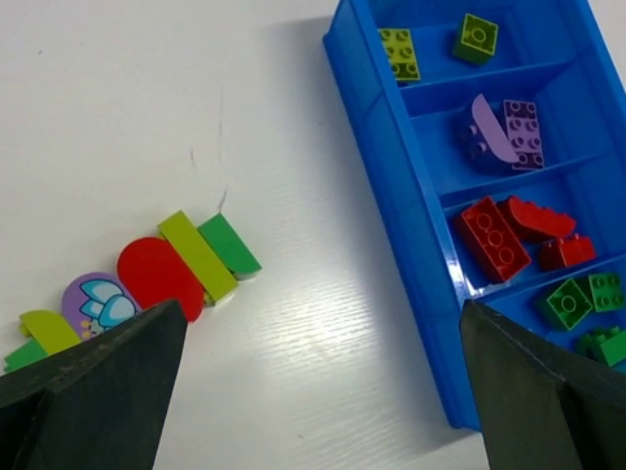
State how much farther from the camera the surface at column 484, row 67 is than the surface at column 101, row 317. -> Approximately 14.0 cm
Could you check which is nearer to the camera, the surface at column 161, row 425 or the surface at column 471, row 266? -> The surface at column 161, row 425
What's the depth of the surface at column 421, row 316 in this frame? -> Approximately 38.2 cm
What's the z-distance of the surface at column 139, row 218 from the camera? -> Approximately 36.4 cm
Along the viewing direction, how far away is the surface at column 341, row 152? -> Approximately 41.0 cm
